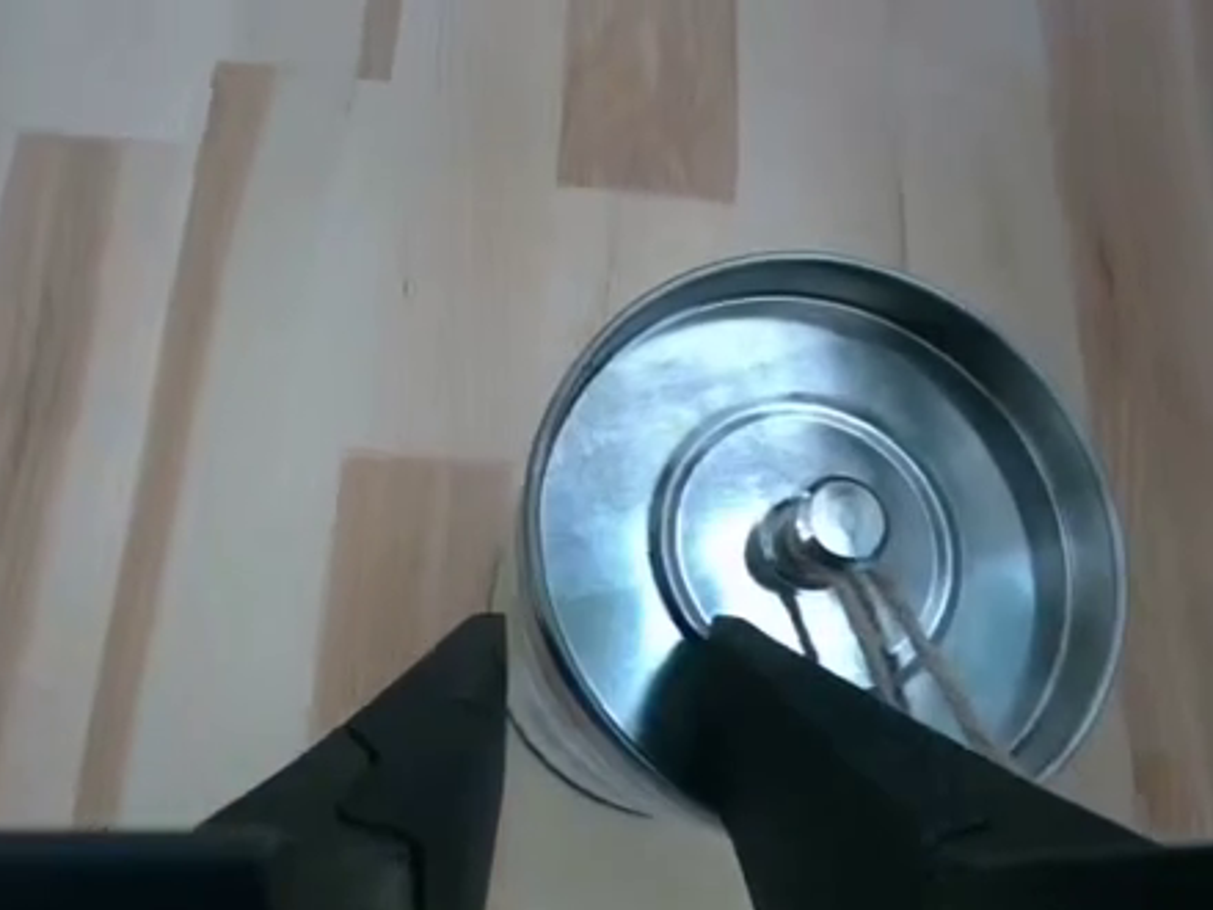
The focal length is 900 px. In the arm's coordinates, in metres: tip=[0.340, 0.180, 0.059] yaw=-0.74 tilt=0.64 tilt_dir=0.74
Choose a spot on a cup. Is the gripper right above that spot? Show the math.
Cup: pixel (828, 528)
Spot straight below the gripper: (612, 653)
Gap right in the image ≈ 0.020 m
Gap up in the image ≈ 0.011 m
Image right, in the arm's axes = (cos(yaw), sin(yaw)) = (cos(-0.74), sin(-0.74)) = (0.738, -0.674)
Image up, in the arm's axes = (-sin(yaw), cos(yaw)) = (0.674, 0.738)
Move = gap right × image right + gap up × image up = 0.020 × (0.738, -0.674) + 0.011 × (0.674, 0.738) = (0.022, -0.005) m
Goal = tip + move = (0.340, 0.180) + (0.022, -0.005) = (0.362, 0.175) m
Length of the move = √(0.022² + (-0.005)²) = 0.023 m
Lined up (within 0.02 m)? 0.023 ≥ 0.02, so no
